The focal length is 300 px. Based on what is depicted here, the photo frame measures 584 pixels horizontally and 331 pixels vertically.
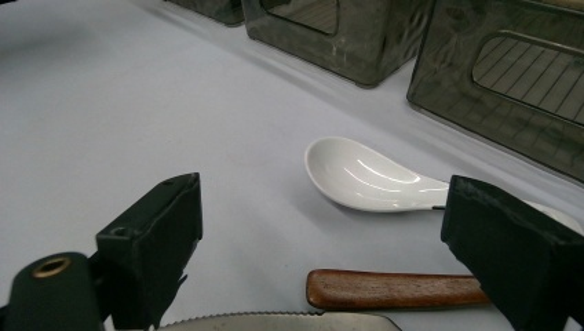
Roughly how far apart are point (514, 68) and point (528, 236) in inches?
8.85

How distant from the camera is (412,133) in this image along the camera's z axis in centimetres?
19.2

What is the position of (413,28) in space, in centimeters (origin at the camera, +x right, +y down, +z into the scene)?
(9.1, -10.3, 22.3)

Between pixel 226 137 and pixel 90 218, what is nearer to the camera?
pixel 90 218

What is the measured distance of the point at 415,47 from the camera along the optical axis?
0.241 meters

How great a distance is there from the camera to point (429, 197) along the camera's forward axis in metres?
0.148

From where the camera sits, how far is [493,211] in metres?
0.072

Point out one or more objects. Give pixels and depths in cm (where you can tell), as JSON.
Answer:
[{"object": "wooden handle", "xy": [395, 290], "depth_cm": 12.3}, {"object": "white spoon", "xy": [365, 179], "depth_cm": 16.0}, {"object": "serrated knife blade", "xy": [276, 323]}]

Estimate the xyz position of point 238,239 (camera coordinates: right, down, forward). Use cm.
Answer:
(-2.6, 3.7, 15.0)

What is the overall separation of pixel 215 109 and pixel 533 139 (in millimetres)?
200

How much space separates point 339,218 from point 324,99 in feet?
0.330

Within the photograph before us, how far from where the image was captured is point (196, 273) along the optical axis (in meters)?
0.139

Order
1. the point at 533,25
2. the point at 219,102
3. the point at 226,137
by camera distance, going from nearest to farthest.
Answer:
the point at 533,25
the point at 226,137
the point at 219,102

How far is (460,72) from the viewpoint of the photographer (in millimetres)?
169

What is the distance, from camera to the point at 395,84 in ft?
0.744

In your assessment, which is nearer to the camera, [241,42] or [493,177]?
[493,177]

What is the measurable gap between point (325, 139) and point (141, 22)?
30.1 cm

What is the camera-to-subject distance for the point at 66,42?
1.048 feet
